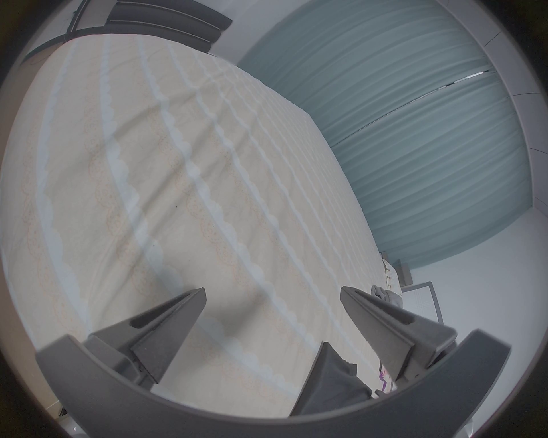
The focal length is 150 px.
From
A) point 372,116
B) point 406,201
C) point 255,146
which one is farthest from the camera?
point 406,201

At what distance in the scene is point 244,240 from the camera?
0.563ft

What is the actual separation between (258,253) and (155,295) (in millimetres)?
119

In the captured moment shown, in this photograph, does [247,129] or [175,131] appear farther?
[247,129]

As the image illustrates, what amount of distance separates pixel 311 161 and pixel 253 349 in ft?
1.690

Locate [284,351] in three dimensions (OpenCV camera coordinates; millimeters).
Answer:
(15, 167, 147)

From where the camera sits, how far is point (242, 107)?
0.932 ft

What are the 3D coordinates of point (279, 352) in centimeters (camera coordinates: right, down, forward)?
(0.8, 16.2, 14.2)

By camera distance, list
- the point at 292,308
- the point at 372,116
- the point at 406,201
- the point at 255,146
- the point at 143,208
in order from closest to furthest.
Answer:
the point at 143,208 → the point at 292,308 → the point at 255,146 → the point at 372,116 → the point at 406,201

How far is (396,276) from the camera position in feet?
3.380

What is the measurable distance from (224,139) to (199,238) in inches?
6.18

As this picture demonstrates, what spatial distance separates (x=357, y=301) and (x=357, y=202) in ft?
3.740

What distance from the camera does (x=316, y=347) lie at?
0.612ft

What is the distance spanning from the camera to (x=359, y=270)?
484mm

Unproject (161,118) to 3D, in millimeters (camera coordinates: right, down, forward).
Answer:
(-138, -125, 134)

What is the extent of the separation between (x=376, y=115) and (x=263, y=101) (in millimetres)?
1283

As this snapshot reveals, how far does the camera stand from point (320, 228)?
0.338 m

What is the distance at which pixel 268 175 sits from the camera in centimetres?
25.6

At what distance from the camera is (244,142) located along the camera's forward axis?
0.785ft

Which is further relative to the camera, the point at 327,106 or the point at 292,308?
the point at 327,106

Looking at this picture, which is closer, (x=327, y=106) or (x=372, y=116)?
(x=372, y=116)

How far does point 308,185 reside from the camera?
1.251ft

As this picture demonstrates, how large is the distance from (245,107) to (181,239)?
0.332 m
